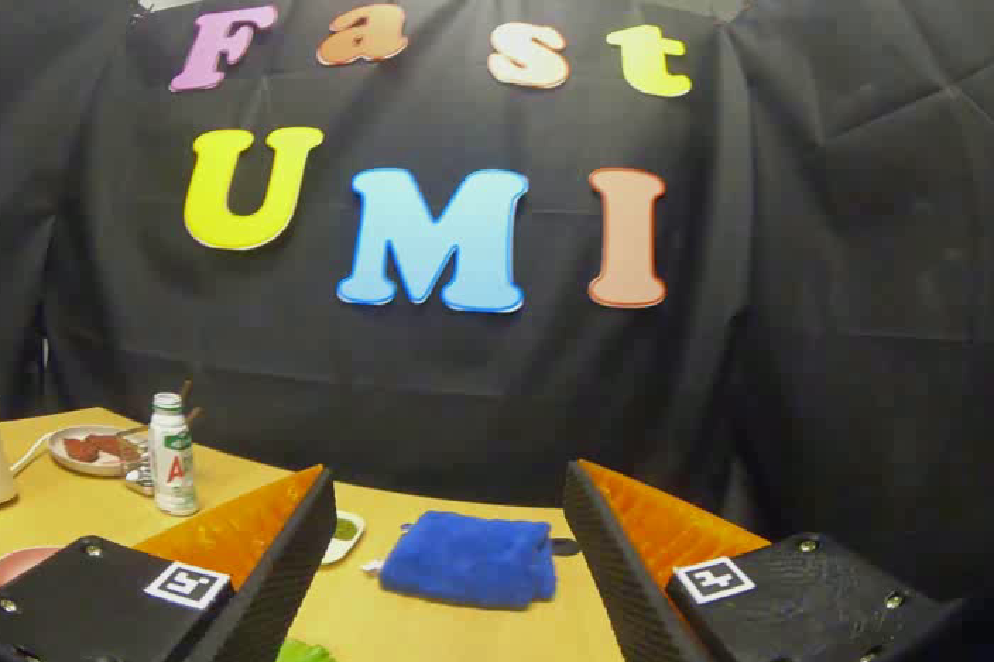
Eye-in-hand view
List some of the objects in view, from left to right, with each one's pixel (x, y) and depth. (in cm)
1. white bottle: [172, 466]; 48.9 cm
2. colorful letter: [208, 218]; 88.9 cm
3. colorful letter: [222, 35]; 95.0 cm
4. colorful letter: [370, 31]; 92.8 cm
5. blue cloth: [444, 556]; 42.7 cm
6. colorful letter: [475, 230]; 84.5 cm
7. colorful letter: [524, 54]; 88.0 cm
8. colorful letter: [627, 278]; 80.4 cm
9. colorful letter: [644, 50]; 85.1 cm

